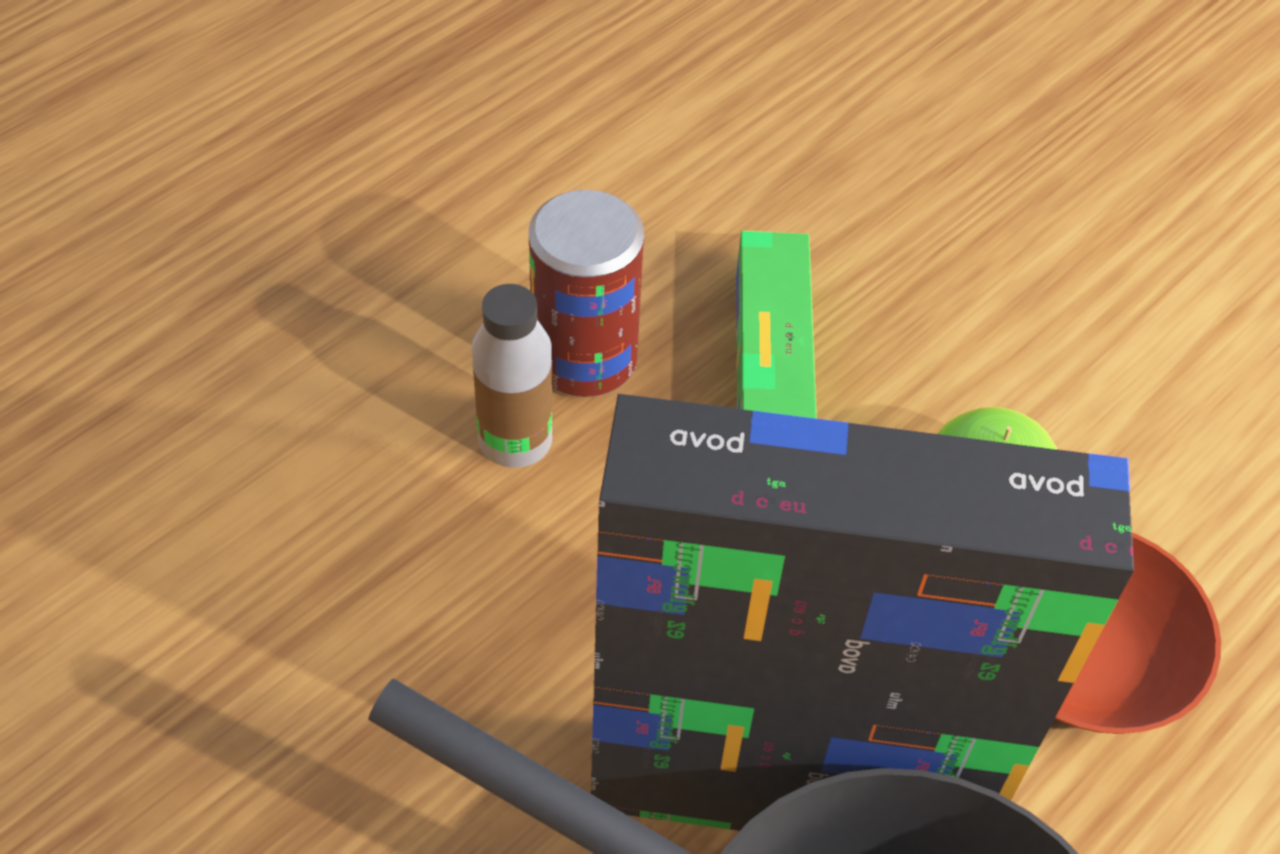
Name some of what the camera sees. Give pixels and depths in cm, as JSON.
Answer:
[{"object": "can", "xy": [588, 288], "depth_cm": 94.2}, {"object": "box", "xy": [835, 604], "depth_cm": 67.1}]

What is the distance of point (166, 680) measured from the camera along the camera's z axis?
90.8cm

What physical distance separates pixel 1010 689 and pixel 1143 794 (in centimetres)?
22.8

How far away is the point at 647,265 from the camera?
3.594ft

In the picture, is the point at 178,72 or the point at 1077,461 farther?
the point at 178,72

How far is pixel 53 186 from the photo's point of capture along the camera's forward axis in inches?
44.02

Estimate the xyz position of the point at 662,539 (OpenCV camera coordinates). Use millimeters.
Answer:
(9, 44, 649)

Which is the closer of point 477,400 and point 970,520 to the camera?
point 970,520

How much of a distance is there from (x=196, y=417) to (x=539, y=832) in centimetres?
33.9

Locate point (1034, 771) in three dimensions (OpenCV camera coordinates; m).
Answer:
(0.212, 0.185, 0.894)

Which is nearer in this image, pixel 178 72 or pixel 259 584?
pixel 259 584

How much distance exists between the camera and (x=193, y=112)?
45.81 inches

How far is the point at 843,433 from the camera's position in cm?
65.5

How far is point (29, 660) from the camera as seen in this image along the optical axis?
0.912 meters

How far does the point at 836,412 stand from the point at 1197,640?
0.251 m

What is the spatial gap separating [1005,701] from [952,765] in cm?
7.0

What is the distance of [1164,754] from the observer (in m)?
0.903

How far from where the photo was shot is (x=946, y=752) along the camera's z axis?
2.507ft
